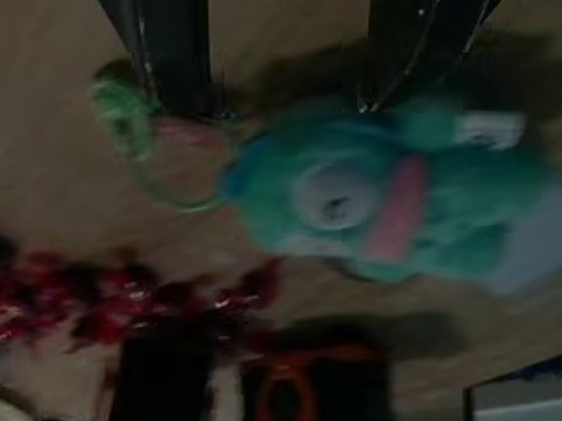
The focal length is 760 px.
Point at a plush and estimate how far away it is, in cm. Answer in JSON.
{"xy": [395, 194], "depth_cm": 23.6}
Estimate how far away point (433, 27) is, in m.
0.083
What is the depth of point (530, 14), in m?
0.218
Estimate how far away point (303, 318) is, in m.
0.410
